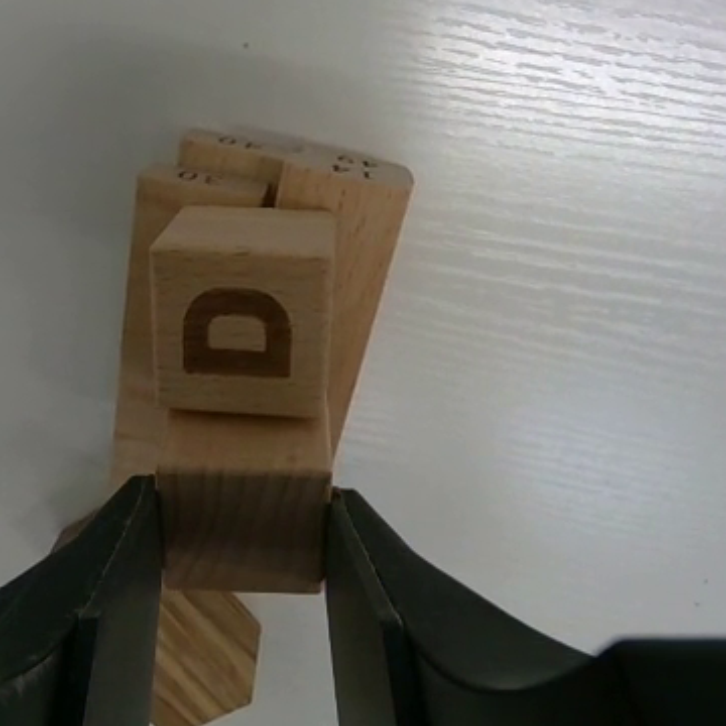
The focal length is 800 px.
### How wide do my fingers need to spread to hold the grain-faced block @ column 243, row 279? Tell me briefly.
Around 3 cm, I'd say.

